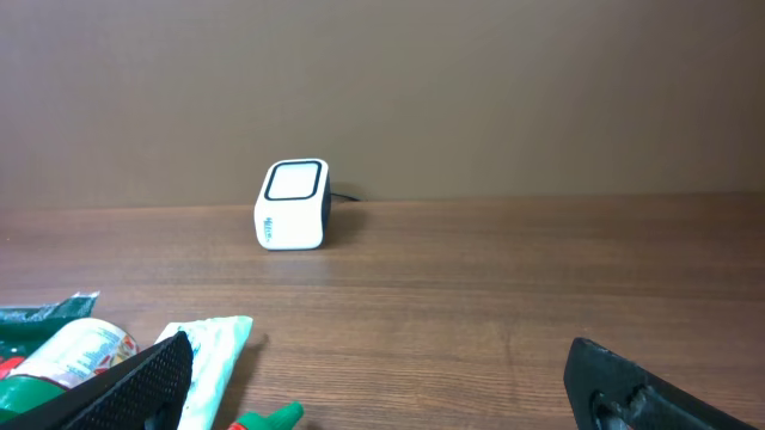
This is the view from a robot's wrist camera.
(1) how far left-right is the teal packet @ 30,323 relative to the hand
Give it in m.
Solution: left: 0.34 m
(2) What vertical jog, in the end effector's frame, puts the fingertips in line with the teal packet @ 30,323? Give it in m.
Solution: down: 0.18 m
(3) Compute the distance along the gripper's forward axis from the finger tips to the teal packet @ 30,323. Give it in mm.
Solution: about 221 mm
